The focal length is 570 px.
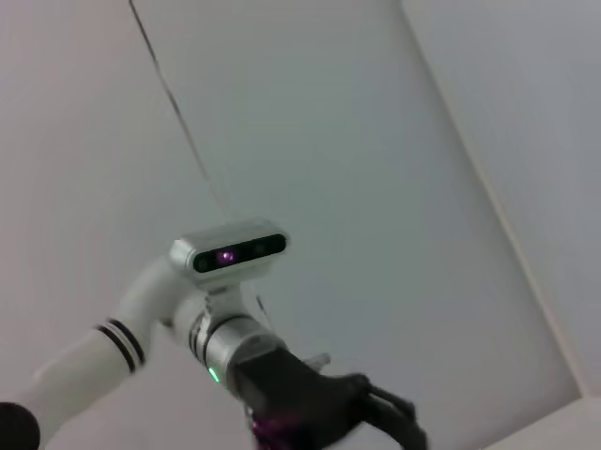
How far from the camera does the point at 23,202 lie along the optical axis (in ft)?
2.745

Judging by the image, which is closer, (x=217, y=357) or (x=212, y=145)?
(x=217, y=357)

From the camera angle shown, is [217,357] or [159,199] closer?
[217,357]

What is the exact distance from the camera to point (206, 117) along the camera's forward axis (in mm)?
867

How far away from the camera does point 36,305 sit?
0.826m

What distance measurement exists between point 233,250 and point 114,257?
39.7 centimetres

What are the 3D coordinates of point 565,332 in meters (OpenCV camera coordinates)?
(0.390, 0.160, 0.866)

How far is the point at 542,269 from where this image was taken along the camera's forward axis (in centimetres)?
85.6

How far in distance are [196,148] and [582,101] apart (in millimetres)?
528

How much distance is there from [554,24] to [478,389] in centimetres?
52.5

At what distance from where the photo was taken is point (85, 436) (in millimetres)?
823

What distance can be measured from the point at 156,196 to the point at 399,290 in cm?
39.5

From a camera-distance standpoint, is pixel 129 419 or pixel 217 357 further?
pixel 129 419

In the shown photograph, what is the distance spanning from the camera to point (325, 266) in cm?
86.7

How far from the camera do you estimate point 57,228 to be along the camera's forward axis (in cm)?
83.8

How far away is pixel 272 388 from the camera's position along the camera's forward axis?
42.9 cm

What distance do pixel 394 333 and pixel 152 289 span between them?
0.447m

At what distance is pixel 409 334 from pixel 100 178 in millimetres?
520

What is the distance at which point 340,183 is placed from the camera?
2.882 ft

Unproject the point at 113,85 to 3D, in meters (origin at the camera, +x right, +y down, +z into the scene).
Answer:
(-0.290, -0.211, 0.859)

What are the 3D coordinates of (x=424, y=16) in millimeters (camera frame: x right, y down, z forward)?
(180, -321, 876)
